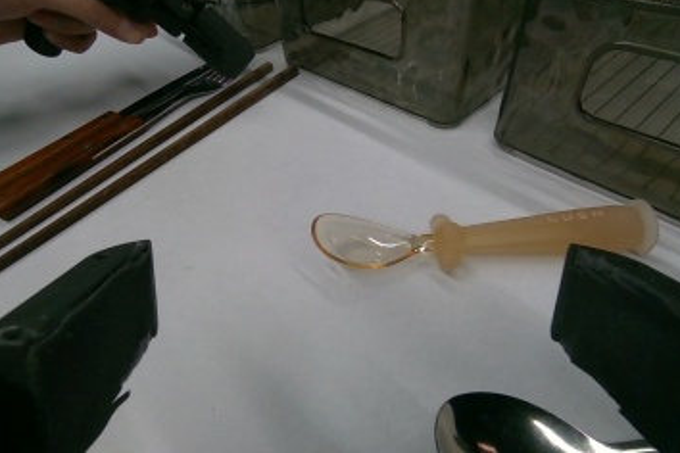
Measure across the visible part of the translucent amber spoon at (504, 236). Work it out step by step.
Real span ≈ 12.8 cm
Edges: (318, 244), (656, 230)
Apparent span = √((656 − 318)² + (244 − 230)²) = 338 px
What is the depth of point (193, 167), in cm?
23.7
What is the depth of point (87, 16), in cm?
23.7
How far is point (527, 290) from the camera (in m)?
0.15
